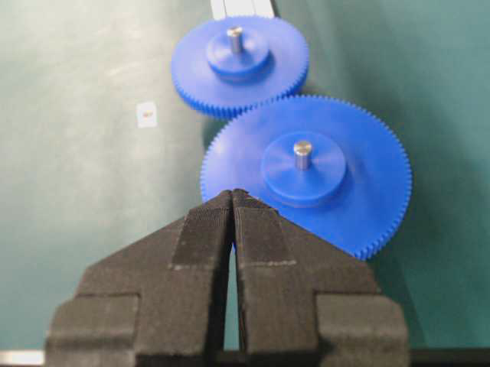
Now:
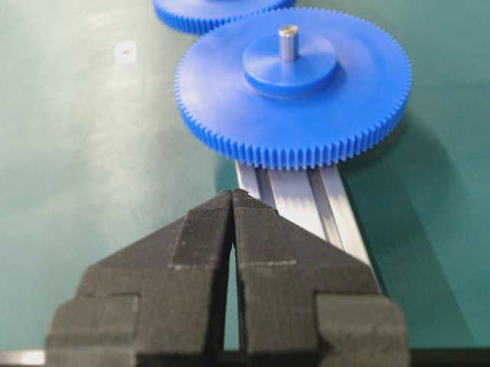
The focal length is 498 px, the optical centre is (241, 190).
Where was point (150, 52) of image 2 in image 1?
[169, 115]
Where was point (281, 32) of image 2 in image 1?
[296, 149]
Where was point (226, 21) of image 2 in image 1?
[243, 109]
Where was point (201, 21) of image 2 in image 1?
[220, 108]
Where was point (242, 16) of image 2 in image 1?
[257, 104]
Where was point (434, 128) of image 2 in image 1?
[432, 211]
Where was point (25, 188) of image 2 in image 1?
[68, 268]
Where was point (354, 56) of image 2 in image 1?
[361, 158]
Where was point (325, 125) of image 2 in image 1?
[335, 238]
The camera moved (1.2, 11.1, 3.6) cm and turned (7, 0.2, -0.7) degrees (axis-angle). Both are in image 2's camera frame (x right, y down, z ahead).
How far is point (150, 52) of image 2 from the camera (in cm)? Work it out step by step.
Match in image 1: (169, 115)
Lens distortion: small
With the camera's turn undone = (169, 115) rotated by (-7, -0.2, 0.7) degrees = (169, 176)
Shift in y = 176 - 52 = 124 px
Pixels from centre = 176 - 190 = -14 px
Depth = (focal length * move down - pixels from centre * move ahead) / shift = (498 * 11.1 - (-14) * 3.6) / 124 = (5527.8 - (-50.4)) / 124 = 5578.2 / 124 = 45.0 cm
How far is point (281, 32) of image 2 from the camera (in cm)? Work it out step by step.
Match in image 1: (296, 149)
Lens distortion: small
With the camera's turn undone = (296, 149) rotated by (-7, -0.2, 0.7) degrees = (294, 211)
Shift in y = 211 - 32 = 179 px
Pixels from centre = 211 - 190 = 21 px
Depth = (focal length * move down - pixels from centre * move ahead) / shift = (498 * 11.1 - 21 * 3.6) / 179 = (5527.8 - 75.6) / 179 = 5452.2 / 179 = 30.5 cm
